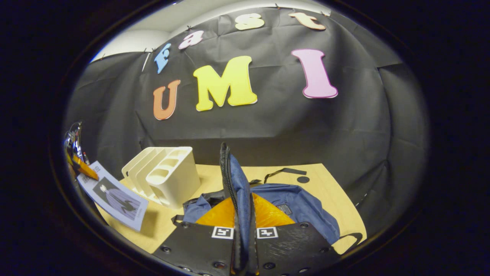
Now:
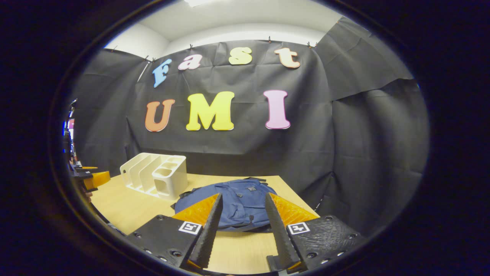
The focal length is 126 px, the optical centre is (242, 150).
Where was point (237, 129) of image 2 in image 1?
[263, 102]
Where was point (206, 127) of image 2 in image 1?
[220, 104]
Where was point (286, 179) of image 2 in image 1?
[332, 168]
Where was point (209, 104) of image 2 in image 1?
[220, 75]
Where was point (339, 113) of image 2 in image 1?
[389, 83]
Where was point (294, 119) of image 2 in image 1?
[340, 87]
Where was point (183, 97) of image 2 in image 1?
[188, 75]
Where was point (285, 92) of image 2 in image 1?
[320, 52]
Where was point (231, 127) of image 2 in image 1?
[254, 99]
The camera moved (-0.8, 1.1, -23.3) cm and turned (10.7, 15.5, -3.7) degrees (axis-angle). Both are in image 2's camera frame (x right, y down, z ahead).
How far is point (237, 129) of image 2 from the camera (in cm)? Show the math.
Match in image 1: (263, 102)
Lens distortion: too large to triangulate
Depth ~ 79.9 cm
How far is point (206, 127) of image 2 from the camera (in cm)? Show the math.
Match in image 1: (220, 104)
Lens distortion: too large to triangulate
Depth ~ 81.4 cm
